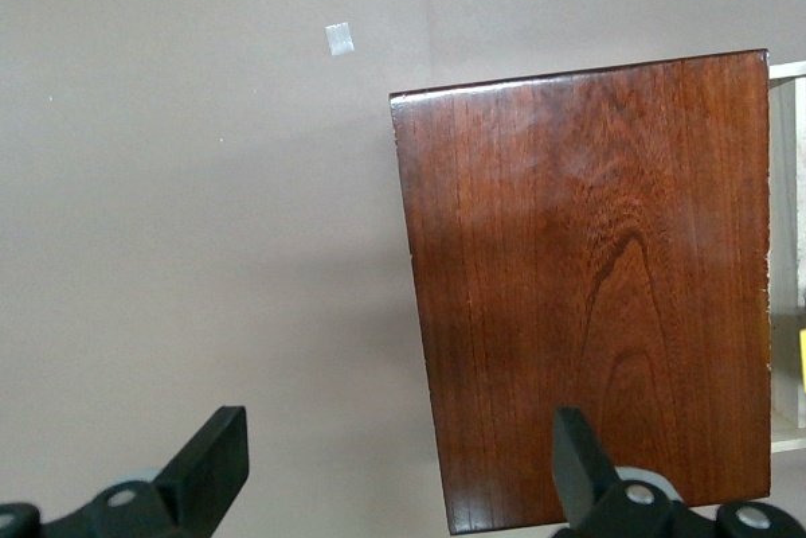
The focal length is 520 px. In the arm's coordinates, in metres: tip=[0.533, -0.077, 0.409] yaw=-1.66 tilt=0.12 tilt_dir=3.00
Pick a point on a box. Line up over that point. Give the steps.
Box: at (590, 284)
Where the gripper would land: (421, 250)
Gap right in the image ≈ 0.121 m
Gap up in the image ≈ -0.028 m
Image right, in the arm's axes = (cos(yaw), sin(yaw)) = (cos(-1.66), sin(-1.66)) = (-0.089, -0.996)
Image up, in the arm's axes = (-sin(yaw), cos(yaw)) = (0.996, -0.089)
Move = gap right · image right + gap up · image up = 0.121 · (-0.089, -0.996) + (-0.028) · (0.996, -0.089) = (-0.039, -0.118) m
Target = tip + move = (0.533, -0.077) + (-0.039, -0.118) = (0.494, -0.195) m
Distance to move = √((-0.039)² + (-0.118)²) = 0.124 m
Lined up to begin with (within 0.02 m)? 0.124 ≥ 0.02, so no
